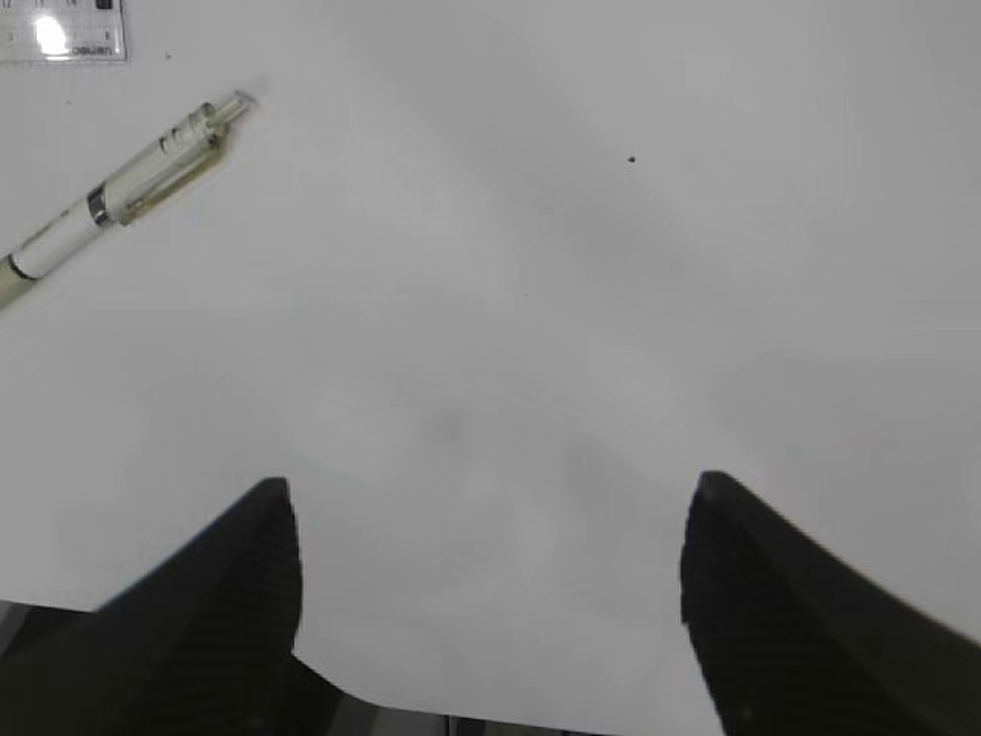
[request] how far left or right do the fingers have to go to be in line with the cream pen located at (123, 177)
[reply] Left 0.114 meters
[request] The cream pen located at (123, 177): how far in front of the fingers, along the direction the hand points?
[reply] 0.147 meters
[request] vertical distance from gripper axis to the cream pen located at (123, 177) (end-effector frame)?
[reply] Up 0.020 meters
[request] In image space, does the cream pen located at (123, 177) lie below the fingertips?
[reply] No
